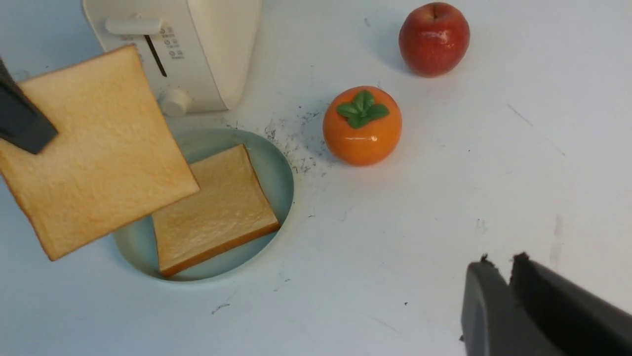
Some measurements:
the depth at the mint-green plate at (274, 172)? 0.48 meters
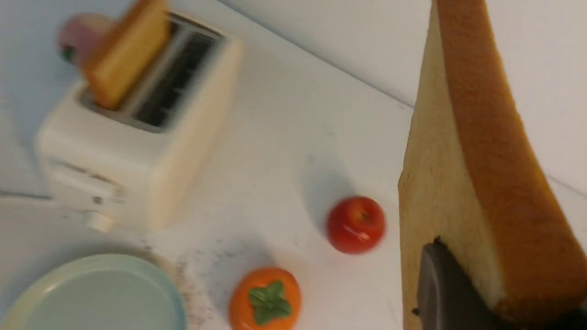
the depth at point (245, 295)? 0.46 meters
